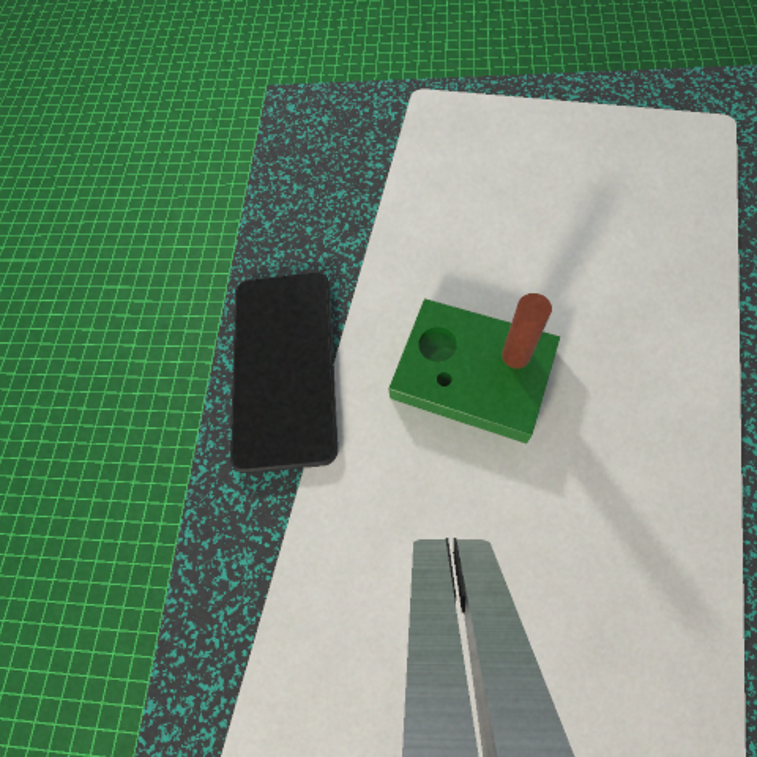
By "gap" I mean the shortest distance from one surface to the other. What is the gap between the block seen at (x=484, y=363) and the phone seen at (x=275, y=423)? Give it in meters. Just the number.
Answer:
0.040
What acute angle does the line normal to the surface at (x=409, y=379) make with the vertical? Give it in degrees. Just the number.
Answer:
0
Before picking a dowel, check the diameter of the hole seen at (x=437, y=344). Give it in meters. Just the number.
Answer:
0.027
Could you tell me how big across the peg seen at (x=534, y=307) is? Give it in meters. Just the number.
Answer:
0.019
